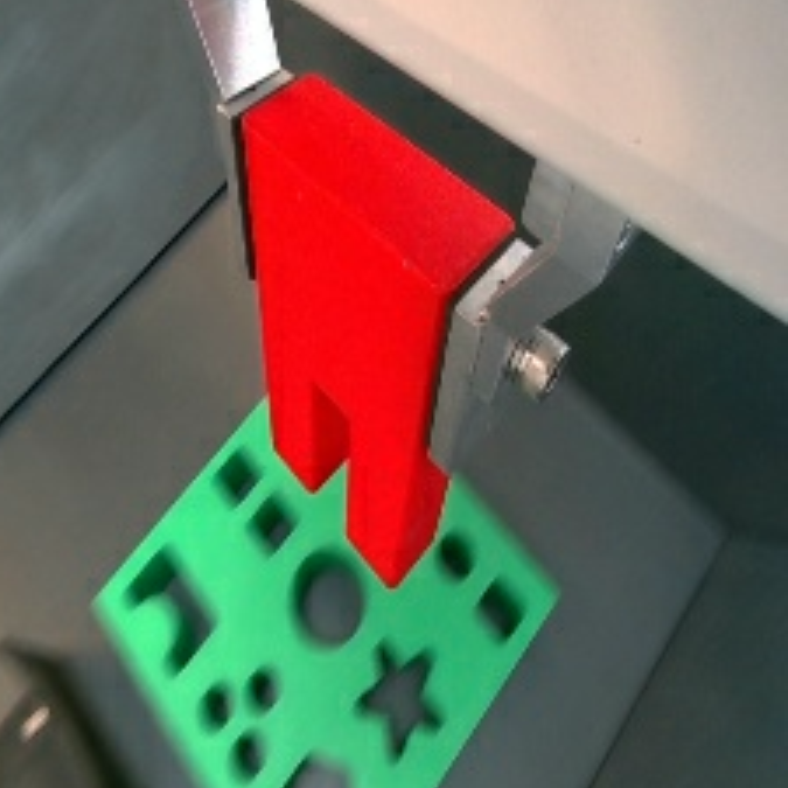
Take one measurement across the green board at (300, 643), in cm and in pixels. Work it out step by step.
Real size ~ 24.0 cm
Edges: (145, 543), (460, 747)
Size in pixels = sqrt((460 - 145)**2 + (747 - 543)**2) = 375 px
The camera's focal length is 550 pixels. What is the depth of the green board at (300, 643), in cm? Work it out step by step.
Distance from the camera = focal length * real size / size in pixels = 550 * 24.0 / 375 = 35.2 cm
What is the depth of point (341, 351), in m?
0.141
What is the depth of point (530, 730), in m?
0.390
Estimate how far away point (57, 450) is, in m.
0.480
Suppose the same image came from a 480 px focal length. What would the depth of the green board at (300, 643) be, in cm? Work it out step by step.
Distance from the camera = focal length * real size / size in pixels = 480 * 24.0 / 375 = 30.7 cm
